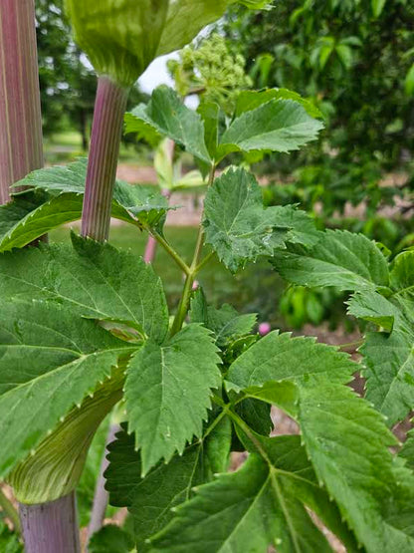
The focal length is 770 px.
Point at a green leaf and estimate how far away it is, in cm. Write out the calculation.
Location: (243, 516)
Endpoints: (151, 540), (307, 512)
Size in pixels = sqrt((307 - 151)^2 + (540 - 512)^2) = 158 px
True size: about 7.6 cm
Depth = focal length * true size / size in pixels = 770 * 7.6 / 158 = 37.0 cm
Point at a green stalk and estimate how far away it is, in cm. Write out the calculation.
Location: (191, 275)
Endpoints: (173, 335), (215, 167)
Size in pixels = sqrt((215 - 173)^2 + (335 - 167)^2) = 173 px
True size: about 10.5 cm
Depth = focal length * true size / size in pixels = 770 * 10.5 / 173 = 46.7 cm
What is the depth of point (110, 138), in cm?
38.6
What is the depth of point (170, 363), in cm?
40.1
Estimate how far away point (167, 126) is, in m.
0.544
